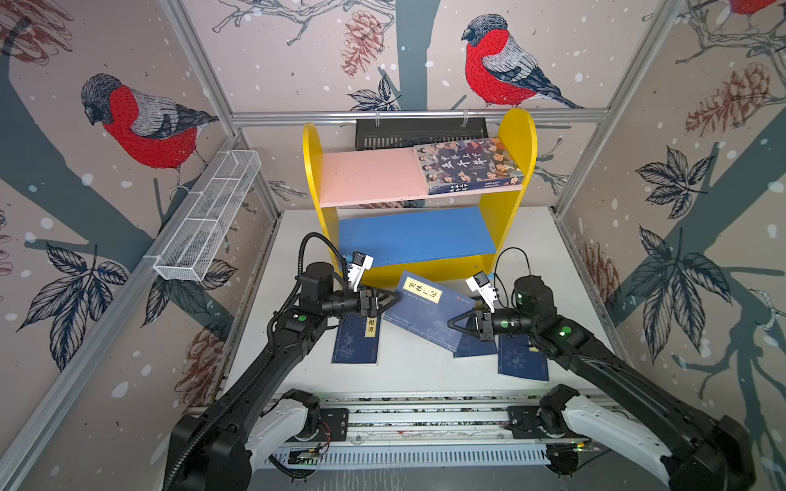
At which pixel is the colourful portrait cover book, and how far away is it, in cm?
(474, 164), 73.4 cm
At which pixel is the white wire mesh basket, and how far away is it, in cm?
(190, 251), 71.5 cm
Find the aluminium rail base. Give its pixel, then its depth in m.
(419, 429), 0.746 m
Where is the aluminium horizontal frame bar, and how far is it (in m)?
(244, 118), 0.926 m
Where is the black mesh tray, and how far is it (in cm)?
(390, 134), 96.2 cm
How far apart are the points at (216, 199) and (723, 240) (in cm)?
121.0
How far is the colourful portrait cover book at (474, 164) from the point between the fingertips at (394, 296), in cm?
38.0
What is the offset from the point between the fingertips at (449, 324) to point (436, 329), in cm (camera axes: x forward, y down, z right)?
-0.6, 1.1, -3.1
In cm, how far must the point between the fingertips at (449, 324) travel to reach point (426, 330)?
5.5
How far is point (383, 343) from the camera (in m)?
0.880
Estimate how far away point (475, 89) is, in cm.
91.1
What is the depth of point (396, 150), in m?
0.824
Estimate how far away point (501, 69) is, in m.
0.866
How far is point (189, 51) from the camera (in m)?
0.779
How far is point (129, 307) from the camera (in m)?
0.574
